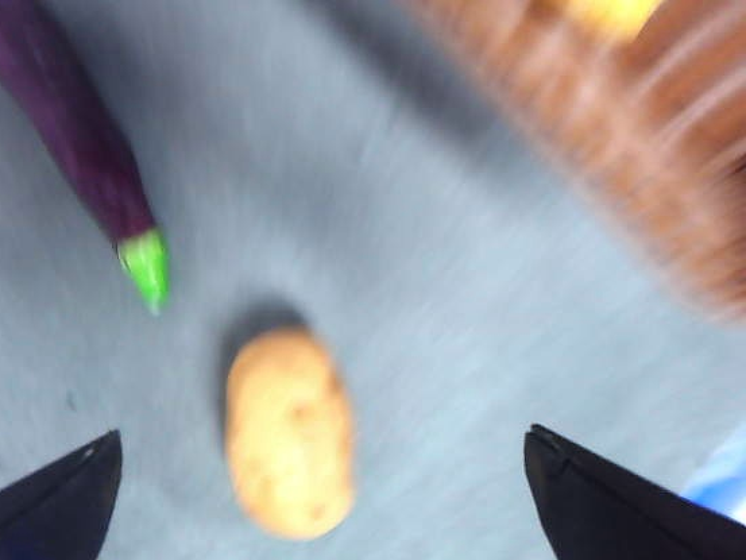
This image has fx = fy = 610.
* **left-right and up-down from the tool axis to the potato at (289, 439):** Left 0.6 inches; down 2.3 inches.
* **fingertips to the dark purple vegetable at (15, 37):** Left 5.2 inches; up 3.7 inches; forward 6.9 inches.
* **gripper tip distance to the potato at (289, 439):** 4.6 inches.
